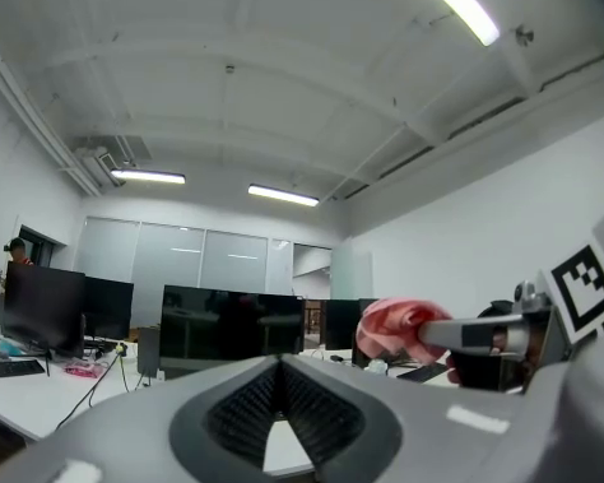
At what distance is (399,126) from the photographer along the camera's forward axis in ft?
7.837

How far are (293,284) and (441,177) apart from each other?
291.9cm

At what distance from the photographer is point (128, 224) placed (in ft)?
8.160

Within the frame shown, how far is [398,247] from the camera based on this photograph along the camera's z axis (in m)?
2.891

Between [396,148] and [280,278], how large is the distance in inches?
116.58

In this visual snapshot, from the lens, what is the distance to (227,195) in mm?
3376

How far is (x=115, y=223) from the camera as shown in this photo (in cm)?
238.9

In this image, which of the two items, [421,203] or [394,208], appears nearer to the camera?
[421,203]

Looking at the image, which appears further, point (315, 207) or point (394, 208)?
point (315, 207)

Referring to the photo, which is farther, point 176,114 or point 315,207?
point 315,207

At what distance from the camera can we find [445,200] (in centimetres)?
233.2

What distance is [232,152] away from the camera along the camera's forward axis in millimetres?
3063

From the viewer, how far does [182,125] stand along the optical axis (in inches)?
90.15

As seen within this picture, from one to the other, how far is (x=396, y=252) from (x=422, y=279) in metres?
0.598

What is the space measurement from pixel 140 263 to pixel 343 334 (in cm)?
313.1

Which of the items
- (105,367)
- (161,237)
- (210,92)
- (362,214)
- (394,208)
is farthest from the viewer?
(362,214)

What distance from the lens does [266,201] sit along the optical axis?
3.681 meters

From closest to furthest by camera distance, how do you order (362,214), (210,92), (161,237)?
(210,92), (161,237), (362,214)

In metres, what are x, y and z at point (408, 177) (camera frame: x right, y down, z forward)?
(1.750, -1.060, 2.992)

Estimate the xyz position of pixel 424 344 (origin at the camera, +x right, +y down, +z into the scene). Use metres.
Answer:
(0.131, 0.102, 0.169)

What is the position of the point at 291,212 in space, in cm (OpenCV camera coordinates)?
(-21.0, -59.1, 384.9)

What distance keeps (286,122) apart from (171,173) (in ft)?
5.834

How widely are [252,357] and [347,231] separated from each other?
3870 mm
